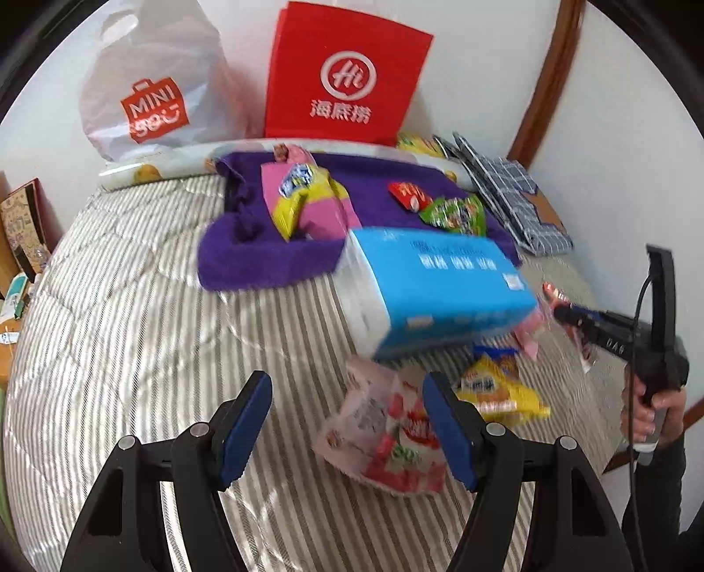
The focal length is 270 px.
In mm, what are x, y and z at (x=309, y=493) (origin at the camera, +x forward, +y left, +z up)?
(125, 21, -105)

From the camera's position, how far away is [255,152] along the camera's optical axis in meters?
0.297

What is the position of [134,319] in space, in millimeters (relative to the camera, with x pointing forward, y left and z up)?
(163, 165, -10)

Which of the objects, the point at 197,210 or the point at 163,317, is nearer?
the point at 163,317

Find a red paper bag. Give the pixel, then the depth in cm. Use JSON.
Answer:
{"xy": [348, 75], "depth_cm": 29.4}

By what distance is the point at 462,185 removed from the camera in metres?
0.453

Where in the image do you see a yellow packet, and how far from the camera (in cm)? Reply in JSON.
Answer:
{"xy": [497, 387], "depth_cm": 14.0}

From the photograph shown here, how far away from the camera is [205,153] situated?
0.913 feet

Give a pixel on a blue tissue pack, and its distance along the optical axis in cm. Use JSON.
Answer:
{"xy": [440, 286], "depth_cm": 16.8}

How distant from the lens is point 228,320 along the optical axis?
0.608 feet

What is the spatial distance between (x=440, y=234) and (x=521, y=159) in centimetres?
68.5

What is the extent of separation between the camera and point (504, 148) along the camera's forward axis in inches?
23.52

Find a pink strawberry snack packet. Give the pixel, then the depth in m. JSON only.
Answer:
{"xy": [383, 440], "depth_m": 0.128}

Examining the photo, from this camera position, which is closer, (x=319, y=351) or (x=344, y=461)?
(x=344, y=461)

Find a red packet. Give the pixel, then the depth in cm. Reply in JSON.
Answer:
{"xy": [407, 194], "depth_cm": 32.2}

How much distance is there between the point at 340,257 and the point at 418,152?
1.157 feet

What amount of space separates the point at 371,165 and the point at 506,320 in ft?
0.953

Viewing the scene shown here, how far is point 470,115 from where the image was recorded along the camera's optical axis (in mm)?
502

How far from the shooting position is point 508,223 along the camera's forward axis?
15.47 inches

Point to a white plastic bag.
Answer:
[150, 88]

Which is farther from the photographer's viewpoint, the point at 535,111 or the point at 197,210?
the point at 535,111

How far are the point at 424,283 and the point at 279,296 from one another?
11.1 centimetres

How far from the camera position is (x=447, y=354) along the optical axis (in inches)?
8.12
